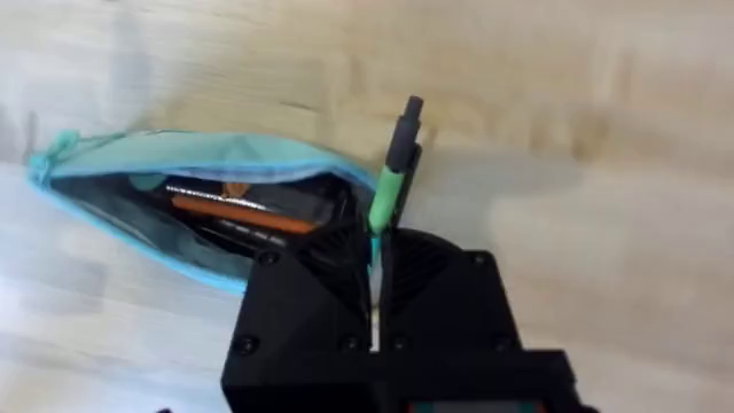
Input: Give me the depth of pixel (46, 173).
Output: 24.1 centimetres
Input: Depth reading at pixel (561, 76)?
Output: 33.0 centimetres
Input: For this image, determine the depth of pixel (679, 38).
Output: 32.5 centimetres
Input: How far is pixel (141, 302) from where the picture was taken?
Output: 33.5 centimetres
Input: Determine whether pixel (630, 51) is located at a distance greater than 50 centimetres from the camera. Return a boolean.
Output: false
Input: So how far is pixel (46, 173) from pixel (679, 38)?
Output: 44.8 centimetres
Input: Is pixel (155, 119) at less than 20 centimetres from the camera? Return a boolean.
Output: false
